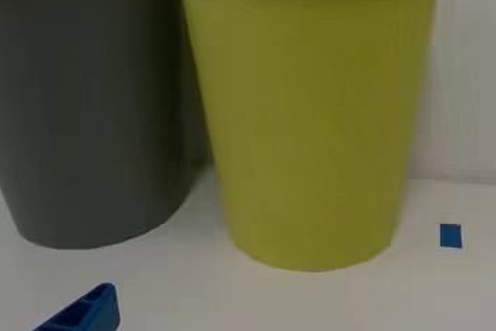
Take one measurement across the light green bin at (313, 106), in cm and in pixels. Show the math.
Real span ≈ 16.2 cm
Opposite edges: (206, 117), (417, 108)
Span in the image = sqrt((417 - 206)^2 + (117 - 108)^2) = 211 px
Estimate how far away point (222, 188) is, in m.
0.450
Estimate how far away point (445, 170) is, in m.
0.582
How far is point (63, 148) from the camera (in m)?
0.420
